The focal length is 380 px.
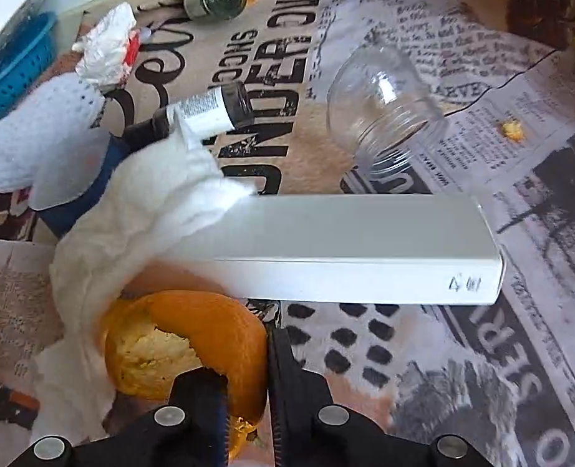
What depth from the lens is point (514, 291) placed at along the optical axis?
0.440 ft

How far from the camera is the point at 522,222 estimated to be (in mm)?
148

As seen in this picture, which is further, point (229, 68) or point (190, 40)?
point (190, 40)

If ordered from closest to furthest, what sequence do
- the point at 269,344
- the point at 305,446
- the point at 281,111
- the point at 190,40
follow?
the point at 305,446
the point at 269,344
the point at 281,111
the point at 190,40

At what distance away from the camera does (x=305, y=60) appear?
0.237 m

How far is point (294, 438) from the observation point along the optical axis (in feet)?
0.224

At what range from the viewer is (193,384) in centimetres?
8.1

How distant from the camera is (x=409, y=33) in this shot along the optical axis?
9.13 inches

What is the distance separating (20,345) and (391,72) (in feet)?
0.770

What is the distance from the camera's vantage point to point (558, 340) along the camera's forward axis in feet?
0.392

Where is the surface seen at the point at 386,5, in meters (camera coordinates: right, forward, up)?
(0.081, 0.253, 0.175)

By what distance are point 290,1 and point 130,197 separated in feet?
0.832

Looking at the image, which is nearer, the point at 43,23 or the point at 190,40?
the point at 190,40

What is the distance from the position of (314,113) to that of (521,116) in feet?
0.391

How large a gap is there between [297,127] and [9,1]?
298 millimetres

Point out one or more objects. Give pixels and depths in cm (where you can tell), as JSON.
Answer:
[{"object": "crumpled white paper towel", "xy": [142, 222], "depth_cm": 12.8}, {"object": "clear jar", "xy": [379, 110]}, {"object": "orange peel", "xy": [186, 334], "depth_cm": 9.3}, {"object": "long white box", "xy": [354, 234], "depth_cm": 11.7}, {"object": "tube", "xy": [204, 113], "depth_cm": 19.9}]

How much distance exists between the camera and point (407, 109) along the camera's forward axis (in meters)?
0.146

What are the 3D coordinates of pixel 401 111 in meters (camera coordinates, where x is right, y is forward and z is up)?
(0.047, 0.147, 0.049)
